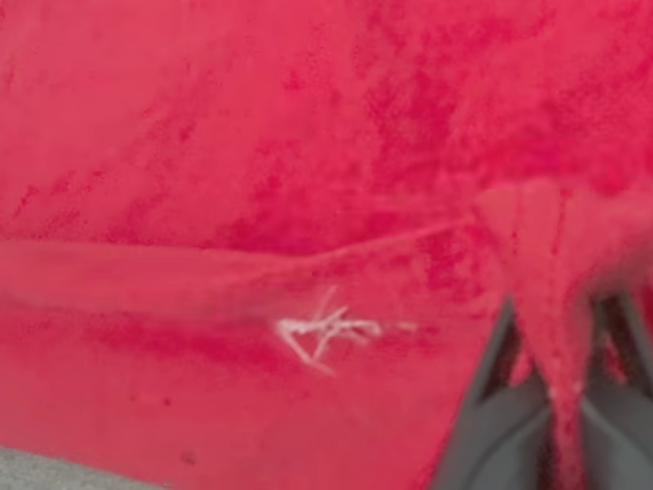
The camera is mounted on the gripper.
Question: Between the spot at (124, 337) and the spot at (335, 280), what's closest to the camera? Reply in plain English.
Answer: Of the spot at (124, 337) and the spot at (335, 280), the camera is closer to the spot at (335, 280).

Question: What's the straight distance from the spot at (289, 390) over to the spot at (641, 402)? Reply in plain English.
Answer: A straight line from the spot at (289, 390) to the spot at (641, 402) would be 11.1 cm long.

Question: Give me the depth of the spot at (179, 449). Reply in plain English.
Answer: Looking through the camera, the spot at (179, 449) is about 19.2 cm away.

Question: How far is the spot at (50, 180) located from the spot at (124, 337)? Reply in plain English.
Answer: A string stretched from the spot at (50, 180) to the spot at (124, 337) would measure 5.6 cm.

Question: Order the spot at (289, 390) and the spot at (641, 402) by distance to the camera: which is closest? Reply in plain English.
Answer: Of the spot at (641, 402) and the spot at (289, 390), the one nearer the lens is the spot at (641, 402).

Question: For the spot at (50, 180) and the spot at (357, 427), which is farther from the camera? Reply in plain English.
Answer: Out of the spot at (50, 180) and the spot at (357, 427), the one further from the camera is the spot at (50, 180).

